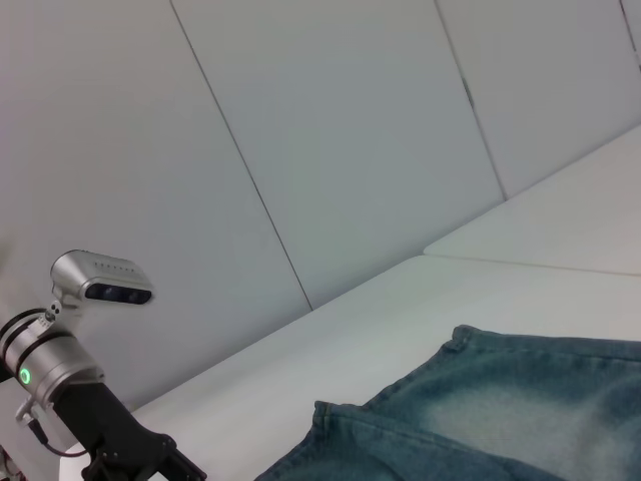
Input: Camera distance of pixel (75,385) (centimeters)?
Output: The camera is 50.3 centimeters from pixel (75,385).
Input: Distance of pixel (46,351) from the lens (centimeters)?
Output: About 51.4 centimeters from the camera.
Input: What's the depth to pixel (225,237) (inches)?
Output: Around 34.7 inches.
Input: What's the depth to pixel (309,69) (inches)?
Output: Approximately 35.6 inches.
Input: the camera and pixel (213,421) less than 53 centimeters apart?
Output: No
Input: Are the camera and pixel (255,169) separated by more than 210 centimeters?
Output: No
